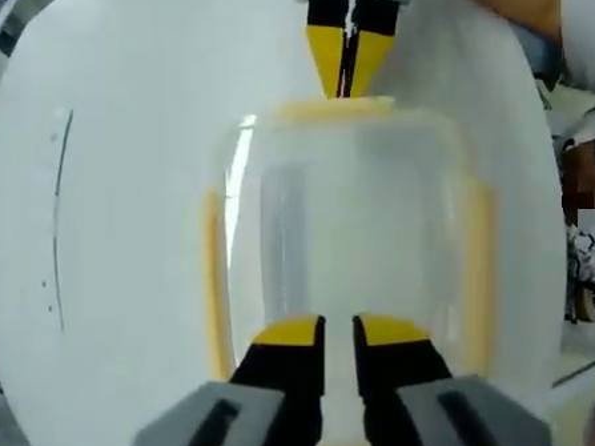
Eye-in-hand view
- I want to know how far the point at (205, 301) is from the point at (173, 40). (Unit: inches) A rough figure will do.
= 11
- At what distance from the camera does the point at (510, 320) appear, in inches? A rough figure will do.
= 7
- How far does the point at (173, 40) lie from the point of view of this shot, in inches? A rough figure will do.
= 10
